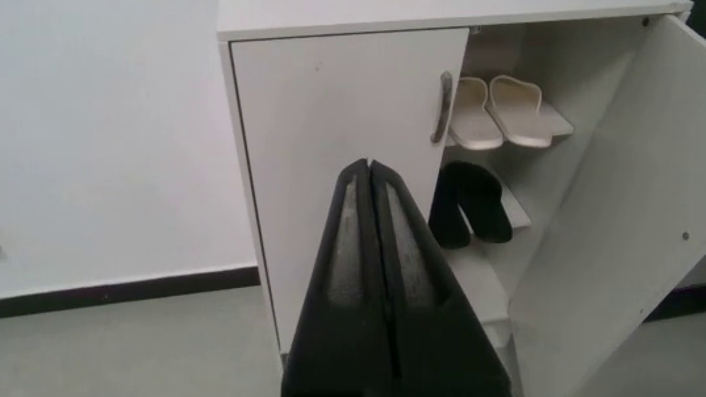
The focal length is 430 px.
Can you tell me whether point (91, 143) or point (71, 324) is closer to the camera?
point (91, 143)
Can you tell me whether point (249, 359) or point (487, 205) is closer to the camera?
point (487, 205)
Can you tell me whether point (560, 164) or point (54, 396) is closer to the camera?
point (560, 164)
